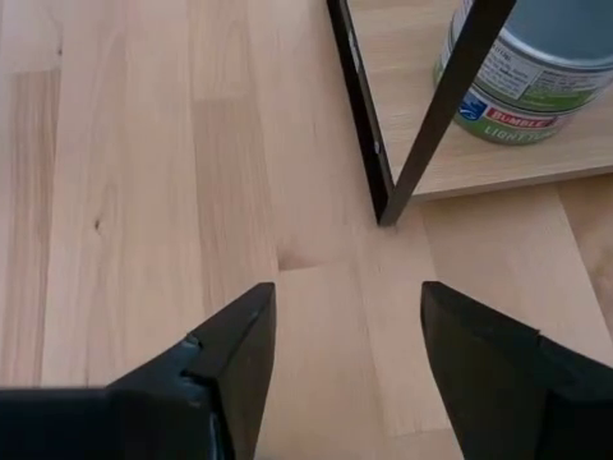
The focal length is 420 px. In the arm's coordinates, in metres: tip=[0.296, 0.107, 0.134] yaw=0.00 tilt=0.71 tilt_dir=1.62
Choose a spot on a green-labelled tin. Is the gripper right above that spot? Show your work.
Green-labelled tin: pixel (552, 64)
Where the gripper would land: (337, 342)
Gap right in the image ≈ 0.093 m
Gap up in the image ≈ 0.106 m
Image right, in the arm's axes = (cos(yaw), sin(yaw)) = (cos(0.00), sin(0.00)) = (1.000, 0.000)
Image up, in the arm's axes = (-sin(yaw), cos(yaw)) = (0.000, 1.000)
Move = gap right · image right + gap up · image up = 0.093 · (1.000, 0.000) + 0.106 · (0.000, 1.000) = (0.093, 0.106) m
Goal = tip + move = (0.296, 0.107) + (0.093, 0.106) = (0.389, 0.213) m
Length of the move = √(0.093² + 0.106²) = 0.141 m
Lined up (within 0.02 m)? 0.141 ≥ 0.02, so no
